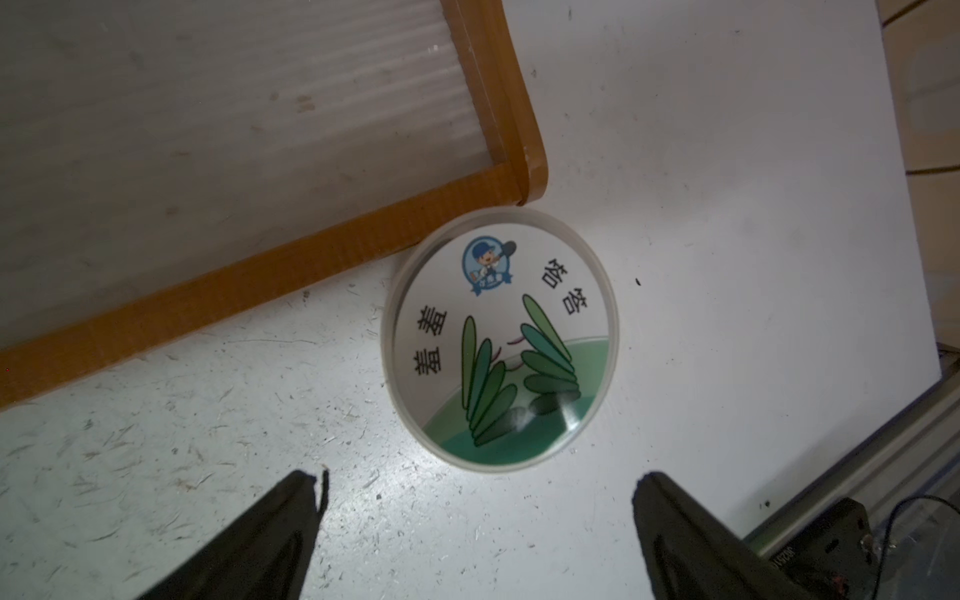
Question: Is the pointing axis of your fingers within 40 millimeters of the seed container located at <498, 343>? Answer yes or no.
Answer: Yes

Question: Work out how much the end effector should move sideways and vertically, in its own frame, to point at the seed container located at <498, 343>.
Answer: Right: 0.6 centimeters, then up: 2.7 centimeters

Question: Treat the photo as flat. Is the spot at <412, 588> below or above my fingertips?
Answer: Below

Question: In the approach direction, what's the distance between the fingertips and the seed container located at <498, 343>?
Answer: ~2.9 centimeters

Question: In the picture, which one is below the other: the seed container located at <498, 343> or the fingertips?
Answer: The fingertips

